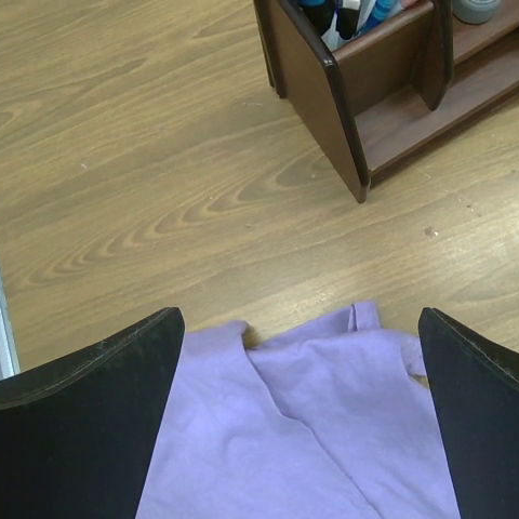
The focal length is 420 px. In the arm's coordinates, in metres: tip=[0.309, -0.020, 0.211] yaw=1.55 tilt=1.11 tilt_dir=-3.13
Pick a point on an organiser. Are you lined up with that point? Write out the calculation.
Organiser: at (426, 72)
Going straight down, the gripper lands at: (324, 341)
Offset right in the picture ≈ 0.075 m
Offset up in the picture ≈ 0.183 m
Picture right, in the arm's axes = (cos(yaw), sin(yaw)) = (cos(1.55), sin(1.55)) = (0.021, 1.000)
Picture up, in the arm's axes = (-sin(yaw), cos(yaw)) = (-1.000, 0.021)
Move = offset right × picture right + offset up × picture up = 0.075 × (0.021, 1.000) + 0.183 × (-1.000, 0.021) = (-0.181, 0.079) m
New position = tip + move = (0.309, -0.020) + (-0.181, 0.079) = (0.128, 0.059) m
Length of the move = √((-0.181)² + 0.079²) = 0.197 m
Lined up (within 0.02 m)? 0.197 ≥ 0.02, so no
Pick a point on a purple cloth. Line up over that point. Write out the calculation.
Purple cloth: at (310, 424)
Going straight down, the gripper lands at: (324, 341)
Offset right in the picture ≈ -0.011 m
Offset up in the picture ≈ -0.059 m
Picture right, in the arm's axes = (cos(yaw), sin(yaw)) = (cos(1.55), sin(1.55)) = (0.021, 1.000)
Picture up, in the arm's axes = (-sin(yaw), cos(yaw)) = (-1.000, 0.021)
Move = offset right × picture right + offset up × picture up = -0.011 × (0.021, 1.000) + (-0.059) × (-1.000, 0.021) = (0.059, -0.012) m
New position = tip + move = (0.309, -0.020) + (0.059, -0.012) = (0.368, -0.032) m
Length of the move = √(0.059² + (-0.012)²) = 0.060 m
Lined up before the move (within 0.02 m)? 0.060 ≥ 0.02, so no
